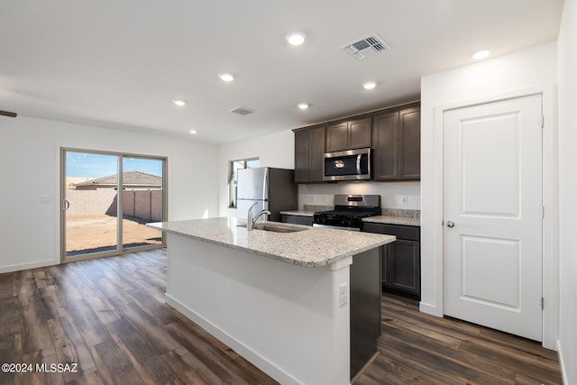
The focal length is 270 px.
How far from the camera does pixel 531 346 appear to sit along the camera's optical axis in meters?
2.17

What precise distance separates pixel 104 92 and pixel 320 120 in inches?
119

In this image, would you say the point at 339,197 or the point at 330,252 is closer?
the point at 330,252

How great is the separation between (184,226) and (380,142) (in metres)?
2.59

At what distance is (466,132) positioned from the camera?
2.53 meters

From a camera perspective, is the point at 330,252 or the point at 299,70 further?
the point at 299,70

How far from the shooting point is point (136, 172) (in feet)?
18.1

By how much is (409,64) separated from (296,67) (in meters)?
1.06

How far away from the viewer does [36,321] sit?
8.53 ft

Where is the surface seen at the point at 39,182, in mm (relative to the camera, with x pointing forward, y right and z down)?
(4383, -4046, -161)

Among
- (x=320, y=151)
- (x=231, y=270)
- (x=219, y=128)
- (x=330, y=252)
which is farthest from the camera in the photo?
(x=219, y=128)

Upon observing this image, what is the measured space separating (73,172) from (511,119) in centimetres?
623

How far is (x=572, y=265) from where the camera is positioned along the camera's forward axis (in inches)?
59.8

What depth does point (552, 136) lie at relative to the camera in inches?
83.1

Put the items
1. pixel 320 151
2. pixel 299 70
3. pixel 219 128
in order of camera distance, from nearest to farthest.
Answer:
pixel 299 70, pixel 320 151, pixel 219 128

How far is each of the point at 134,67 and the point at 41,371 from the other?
2.55m

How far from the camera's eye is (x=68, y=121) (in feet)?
14.9

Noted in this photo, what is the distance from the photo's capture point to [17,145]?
419cm

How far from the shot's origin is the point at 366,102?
3.58 meters

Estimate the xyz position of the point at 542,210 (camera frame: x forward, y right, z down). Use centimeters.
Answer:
(217, 204, 14)

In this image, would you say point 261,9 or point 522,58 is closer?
point 261,9

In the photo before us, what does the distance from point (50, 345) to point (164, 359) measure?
1031 mm

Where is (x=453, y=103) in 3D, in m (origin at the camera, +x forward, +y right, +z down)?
(2.59, 1.58, -0.86)
